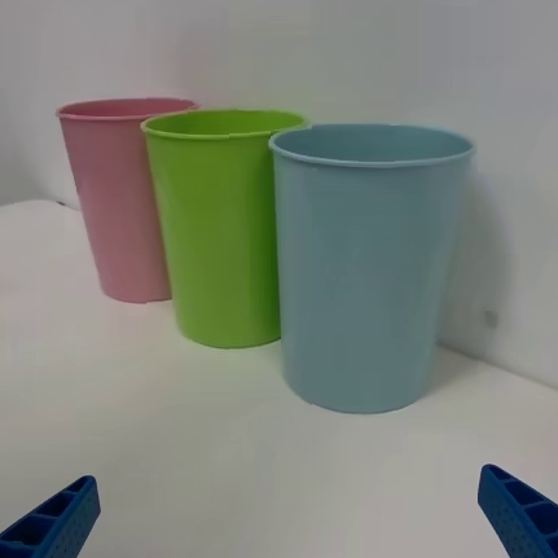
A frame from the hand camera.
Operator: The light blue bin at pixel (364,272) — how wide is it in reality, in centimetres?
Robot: Close to 14.1 cm.
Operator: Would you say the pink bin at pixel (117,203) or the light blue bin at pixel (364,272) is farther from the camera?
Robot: Looks like the pink bin.
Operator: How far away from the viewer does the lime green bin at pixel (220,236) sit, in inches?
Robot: 19.2 in or so.
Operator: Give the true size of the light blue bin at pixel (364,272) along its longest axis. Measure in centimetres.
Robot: 26.8 cm, roughly.
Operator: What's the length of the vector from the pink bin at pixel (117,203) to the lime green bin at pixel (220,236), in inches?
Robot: I'd say 6.7 in.
